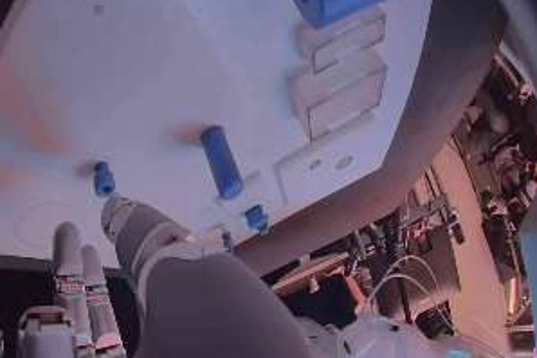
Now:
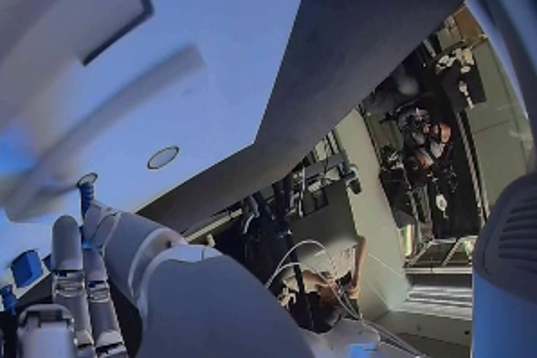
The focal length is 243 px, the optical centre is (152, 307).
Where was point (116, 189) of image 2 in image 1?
[317, 178]
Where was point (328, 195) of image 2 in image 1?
[432, 240]
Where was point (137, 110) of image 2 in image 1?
[349, 133]
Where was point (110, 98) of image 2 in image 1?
[340, 125]
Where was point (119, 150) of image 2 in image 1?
[333, 151]
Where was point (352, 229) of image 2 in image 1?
[456, 280]
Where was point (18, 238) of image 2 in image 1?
[265, 191]
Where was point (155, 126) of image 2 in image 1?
[349, 143]
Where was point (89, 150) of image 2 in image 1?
[327, 146]
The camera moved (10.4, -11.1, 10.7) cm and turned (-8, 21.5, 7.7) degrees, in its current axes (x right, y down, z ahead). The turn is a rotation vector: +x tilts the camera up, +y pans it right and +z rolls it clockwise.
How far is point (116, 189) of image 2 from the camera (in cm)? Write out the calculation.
In image 1: (317, 178)
Lens distortion: too large to triangulate
Depth by eye: about 15.6 cm
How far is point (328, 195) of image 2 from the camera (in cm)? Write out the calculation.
In image 1: (432, 240)
Lens distortion: too large to triangulate
Depth by eye: about 117.0 cm
